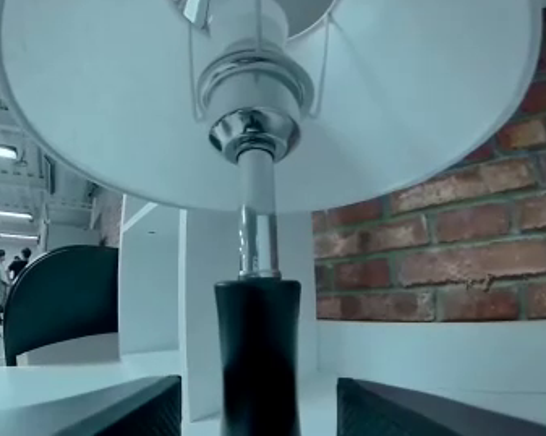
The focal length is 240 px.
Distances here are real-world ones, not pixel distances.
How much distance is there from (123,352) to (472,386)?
0.538 metres

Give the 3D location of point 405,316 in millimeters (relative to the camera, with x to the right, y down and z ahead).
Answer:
(211, 148, 338)

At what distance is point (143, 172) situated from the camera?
0.135 m

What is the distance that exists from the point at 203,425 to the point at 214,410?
0.89 inches

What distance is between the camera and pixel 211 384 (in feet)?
0.657

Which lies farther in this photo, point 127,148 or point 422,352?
point 422,352

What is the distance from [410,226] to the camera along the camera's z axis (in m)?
0.368

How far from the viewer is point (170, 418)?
0.210ft

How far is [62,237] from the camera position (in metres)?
1.788

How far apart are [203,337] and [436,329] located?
0.277 metres

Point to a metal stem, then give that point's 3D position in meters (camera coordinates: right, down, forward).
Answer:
[258,218], at (-0.006, 0.000, 0.106)

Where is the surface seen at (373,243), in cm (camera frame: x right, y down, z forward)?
(17.2, 4.1, 40.4)

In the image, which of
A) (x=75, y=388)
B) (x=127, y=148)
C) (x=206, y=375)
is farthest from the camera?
(x=75, y=388)

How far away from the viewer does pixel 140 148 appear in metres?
0.128

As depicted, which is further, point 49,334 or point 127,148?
point 49,334

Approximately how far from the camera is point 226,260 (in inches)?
9.95

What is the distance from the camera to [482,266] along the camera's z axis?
283 mm

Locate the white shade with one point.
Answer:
[386,47]

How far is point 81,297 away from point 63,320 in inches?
2.27
